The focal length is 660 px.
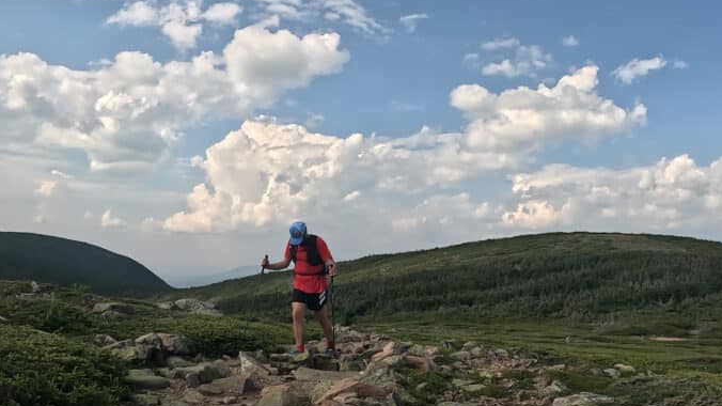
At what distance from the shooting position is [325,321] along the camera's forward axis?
61.1 feet

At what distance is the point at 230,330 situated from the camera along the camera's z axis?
20070 mm

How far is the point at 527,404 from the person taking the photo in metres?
13.3

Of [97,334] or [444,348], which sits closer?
[97,334]

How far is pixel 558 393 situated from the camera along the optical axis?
552 inches

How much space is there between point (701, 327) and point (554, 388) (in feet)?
234

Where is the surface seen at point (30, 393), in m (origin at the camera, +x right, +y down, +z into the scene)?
(-5.30, 3.07, 11.44)

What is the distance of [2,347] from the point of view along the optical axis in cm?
1336

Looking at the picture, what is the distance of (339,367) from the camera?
16992 mm

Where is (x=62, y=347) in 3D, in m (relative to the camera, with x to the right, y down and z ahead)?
(-6.02, 2.93, 14.25)

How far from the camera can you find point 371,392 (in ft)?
41.0

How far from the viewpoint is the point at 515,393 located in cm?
1426

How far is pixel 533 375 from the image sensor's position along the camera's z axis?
16.5 metres

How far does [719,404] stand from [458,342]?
17.1 metres

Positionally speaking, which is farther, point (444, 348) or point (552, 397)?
point (444, 348)

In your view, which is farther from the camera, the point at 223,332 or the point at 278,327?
the point at 278,327

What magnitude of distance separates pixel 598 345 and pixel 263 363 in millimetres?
35414

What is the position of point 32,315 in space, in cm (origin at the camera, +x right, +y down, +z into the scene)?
(-984, 338, 2121)

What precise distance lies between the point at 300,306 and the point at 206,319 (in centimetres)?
899

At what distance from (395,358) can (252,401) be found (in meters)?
4.76

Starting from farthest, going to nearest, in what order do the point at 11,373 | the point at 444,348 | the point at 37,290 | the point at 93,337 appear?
the point at 37,290 > the point at 444,348 > the point at 93,337 > the point at 11,373

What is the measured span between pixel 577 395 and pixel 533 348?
50.9 feet

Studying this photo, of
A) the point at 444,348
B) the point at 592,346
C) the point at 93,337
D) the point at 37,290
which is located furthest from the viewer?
the point at 592,346
